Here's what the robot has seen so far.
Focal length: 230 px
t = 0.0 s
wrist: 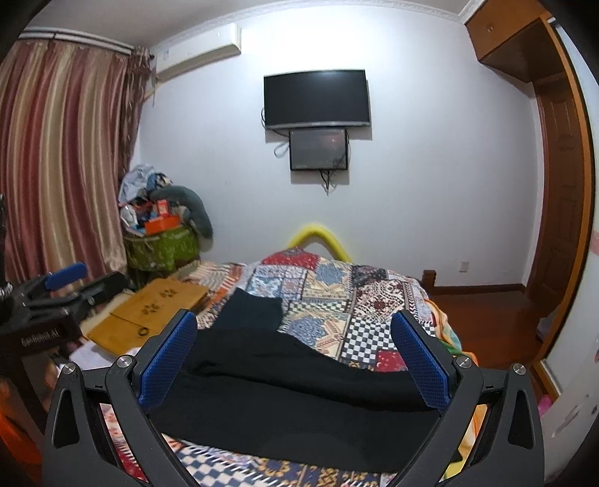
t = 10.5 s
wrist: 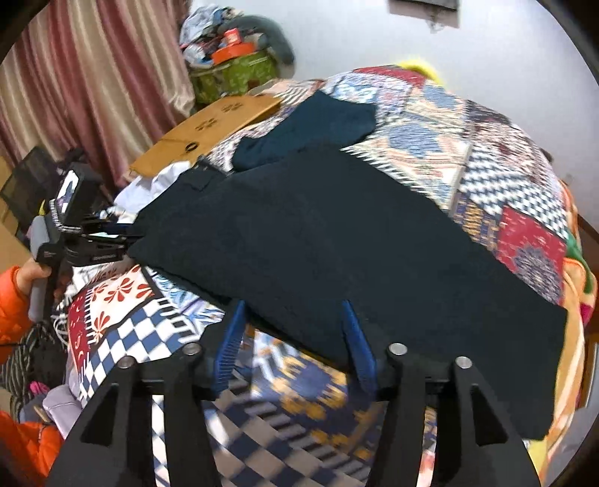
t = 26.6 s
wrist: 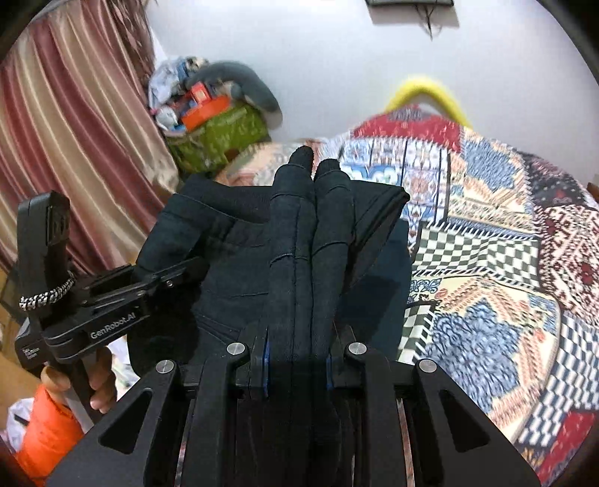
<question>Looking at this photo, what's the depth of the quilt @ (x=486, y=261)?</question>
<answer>0.22 meters</answer>
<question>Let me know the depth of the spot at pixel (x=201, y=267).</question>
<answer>0.17 meters</answer>
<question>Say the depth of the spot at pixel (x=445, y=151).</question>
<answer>0.33 meters</answer>
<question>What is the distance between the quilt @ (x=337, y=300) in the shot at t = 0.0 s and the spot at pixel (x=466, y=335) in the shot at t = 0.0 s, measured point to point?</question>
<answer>1.19 meters</answer>
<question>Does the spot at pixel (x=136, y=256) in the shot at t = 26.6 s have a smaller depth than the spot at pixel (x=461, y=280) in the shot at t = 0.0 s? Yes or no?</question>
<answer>yes</answer>
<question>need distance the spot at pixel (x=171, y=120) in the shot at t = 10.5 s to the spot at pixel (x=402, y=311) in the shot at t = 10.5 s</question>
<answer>1.79 meters</answer>
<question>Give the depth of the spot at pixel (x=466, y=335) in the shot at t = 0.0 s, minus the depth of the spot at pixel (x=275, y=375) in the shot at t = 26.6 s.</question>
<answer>1.10 meters</answer>
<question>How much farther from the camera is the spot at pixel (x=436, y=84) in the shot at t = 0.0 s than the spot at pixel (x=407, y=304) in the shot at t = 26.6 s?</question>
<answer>0.92 meters</answer>
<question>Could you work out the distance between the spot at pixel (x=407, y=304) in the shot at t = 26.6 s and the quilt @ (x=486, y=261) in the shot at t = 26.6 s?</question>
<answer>0.12 meters</answer>
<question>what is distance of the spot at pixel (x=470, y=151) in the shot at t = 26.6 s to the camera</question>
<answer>0.32 meters</answer>
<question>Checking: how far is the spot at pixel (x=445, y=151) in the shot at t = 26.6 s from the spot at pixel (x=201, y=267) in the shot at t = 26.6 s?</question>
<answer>0.44 meters</answer>
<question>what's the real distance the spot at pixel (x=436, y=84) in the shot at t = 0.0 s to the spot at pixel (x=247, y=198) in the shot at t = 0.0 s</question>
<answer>1.78 meters</answer>
